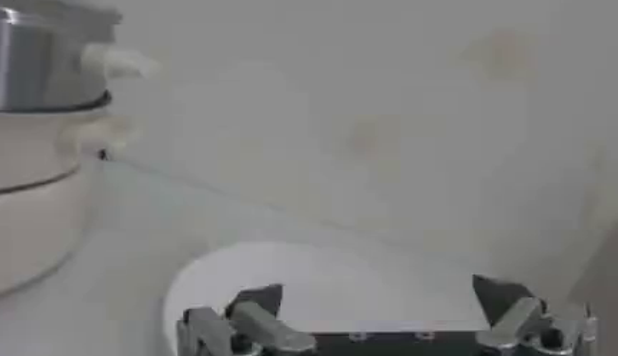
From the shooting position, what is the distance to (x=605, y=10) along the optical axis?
612 mm

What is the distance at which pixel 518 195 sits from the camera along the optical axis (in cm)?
68.7

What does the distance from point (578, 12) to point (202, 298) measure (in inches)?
24.09

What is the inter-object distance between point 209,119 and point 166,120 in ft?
0.203

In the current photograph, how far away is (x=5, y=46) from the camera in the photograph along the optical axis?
11.76 inches

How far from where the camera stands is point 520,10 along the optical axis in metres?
0.620

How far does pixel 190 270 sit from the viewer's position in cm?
43.8

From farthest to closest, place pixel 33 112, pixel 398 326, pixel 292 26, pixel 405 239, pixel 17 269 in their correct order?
pixel 405 239, pixel 292 26, pixel 398 326, pixel 17 269, pixel 33 112

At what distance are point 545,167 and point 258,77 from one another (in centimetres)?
44.8

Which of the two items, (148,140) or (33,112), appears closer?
(33,112)

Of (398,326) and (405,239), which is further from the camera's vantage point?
(405,239)

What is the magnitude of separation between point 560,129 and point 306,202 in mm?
394

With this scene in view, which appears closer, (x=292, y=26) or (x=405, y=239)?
(x=292, y=26)

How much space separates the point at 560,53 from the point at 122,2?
24.49 inches

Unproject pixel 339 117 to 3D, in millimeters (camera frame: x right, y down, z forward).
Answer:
(46, -87, 676)

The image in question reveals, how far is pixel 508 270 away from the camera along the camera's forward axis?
71.9 cm

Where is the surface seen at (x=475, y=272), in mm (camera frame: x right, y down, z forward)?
(262, 148, 708)

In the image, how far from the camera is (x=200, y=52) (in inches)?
26.33

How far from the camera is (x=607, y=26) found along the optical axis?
0.617 meters

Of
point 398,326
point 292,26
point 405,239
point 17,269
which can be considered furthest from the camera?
point 405,239

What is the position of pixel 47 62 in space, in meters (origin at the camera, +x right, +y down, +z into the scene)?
(-0.172, -0.077, 0.327)

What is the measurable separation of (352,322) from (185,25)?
46.0cm

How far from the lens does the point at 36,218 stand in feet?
1.222
